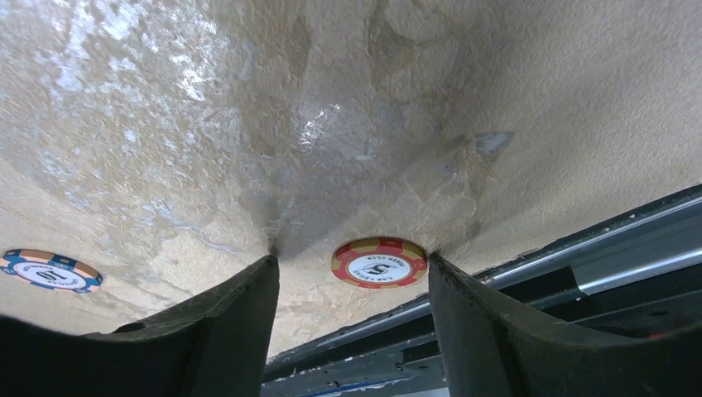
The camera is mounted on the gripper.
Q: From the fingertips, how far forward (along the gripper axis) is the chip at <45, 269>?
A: approx. 6mm
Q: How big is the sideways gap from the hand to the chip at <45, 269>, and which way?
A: 140mm to the left
